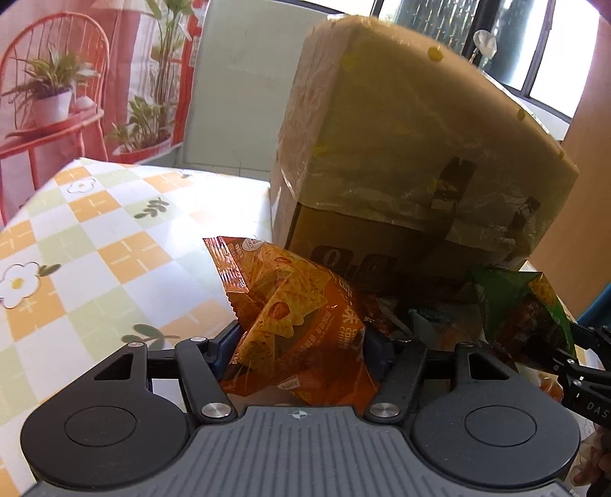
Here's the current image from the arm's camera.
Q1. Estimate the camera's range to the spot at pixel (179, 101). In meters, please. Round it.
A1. 0.92 m

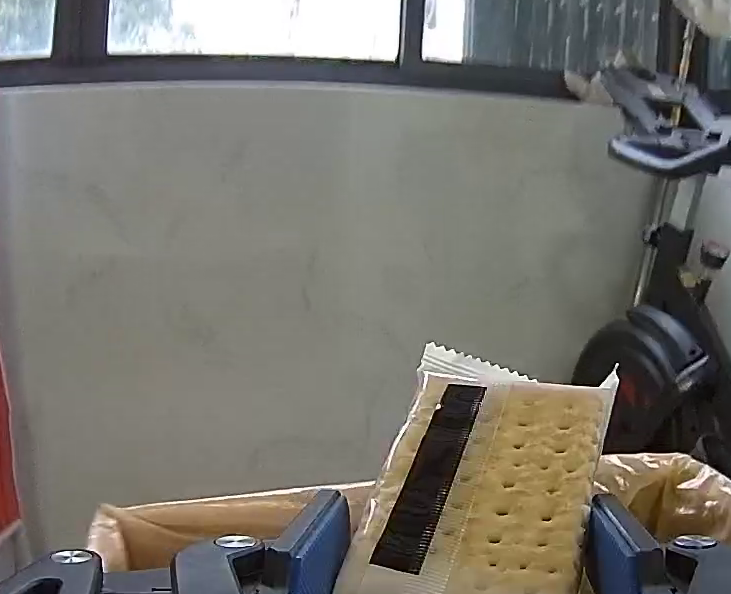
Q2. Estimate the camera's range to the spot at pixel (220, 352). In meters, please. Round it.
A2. 1.38 m

